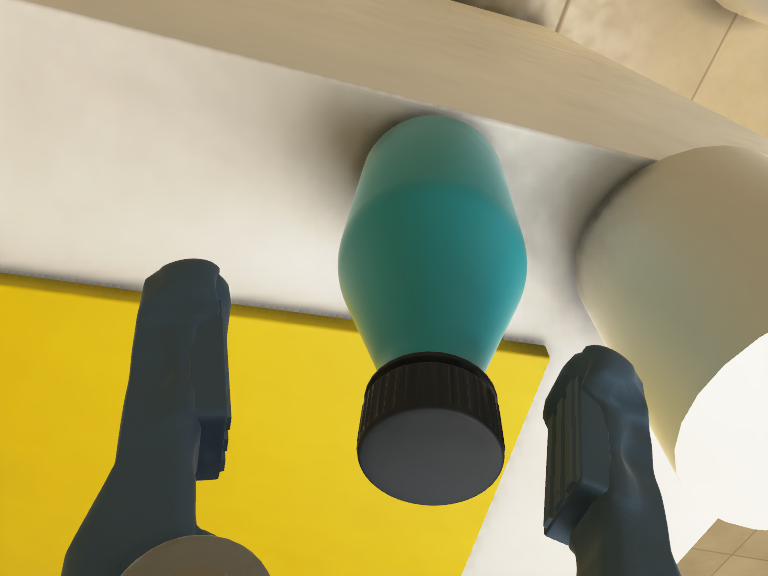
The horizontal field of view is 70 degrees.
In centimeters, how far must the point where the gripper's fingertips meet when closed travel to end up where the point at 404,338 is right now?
1.3

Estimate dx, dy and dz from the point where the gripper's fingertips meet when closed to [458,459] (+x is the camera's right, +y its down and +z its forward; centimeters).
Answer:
(1.3, 2.4, -0.6)

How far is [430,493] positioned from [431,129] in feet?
0.464

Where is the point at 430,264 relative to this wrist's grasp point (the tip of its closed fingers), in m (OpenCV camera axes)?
(0.010, -0.018, 0.025)

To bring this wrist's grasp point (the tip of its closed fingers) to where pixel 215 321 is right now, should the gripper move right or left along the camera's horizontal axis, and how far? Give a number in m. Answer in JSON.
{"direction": "left", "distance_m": 0.034}

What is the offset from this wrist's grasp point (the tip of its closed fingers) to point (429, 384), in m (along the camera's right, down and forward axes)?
(0.007, 0.008, -0.008)

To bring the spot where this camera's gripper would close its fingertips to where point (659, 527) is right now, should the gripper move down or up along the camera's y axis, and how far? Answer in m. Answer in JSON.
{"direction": "down", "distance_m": 0.025}

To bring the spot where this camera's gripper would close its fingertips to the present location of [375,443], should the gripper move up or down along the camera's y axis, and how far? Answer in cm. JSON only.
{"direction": "down", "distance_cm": 2.1}

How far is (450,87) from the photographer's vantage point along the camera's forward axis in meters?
0.276

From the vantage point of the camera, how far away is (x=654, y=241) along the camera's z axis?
214 millimetres

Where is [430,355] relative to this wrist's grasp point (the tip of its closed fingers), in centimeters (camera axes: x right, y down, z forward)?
(0.8, 0.3, 0.0)

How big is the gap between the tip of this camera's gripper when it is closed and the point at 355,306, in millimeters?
42

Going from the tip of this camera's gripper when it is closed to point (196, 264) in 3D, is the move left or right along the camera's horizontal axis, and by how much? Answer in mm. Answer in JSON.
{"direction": "left", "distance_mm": 39}

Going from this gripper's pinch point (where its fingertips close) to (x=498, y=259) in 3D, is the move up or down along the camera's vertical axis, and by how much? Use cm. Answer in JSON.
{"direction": "up", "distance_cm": 2.0}

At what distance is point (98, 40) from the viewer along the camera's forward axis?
22.3 cm

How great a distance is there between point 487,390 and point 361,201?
0.277 feet

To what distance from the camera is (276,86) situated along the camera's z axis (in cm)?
23.2

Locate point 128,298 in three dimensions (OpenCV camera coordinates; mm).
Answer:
(-130, 5, 278)

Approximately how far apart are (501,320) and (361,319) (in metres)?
0.039

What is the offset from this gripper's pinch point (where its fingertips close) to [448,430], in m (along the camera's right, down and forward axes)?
(0.010, 0.017, -0.010)
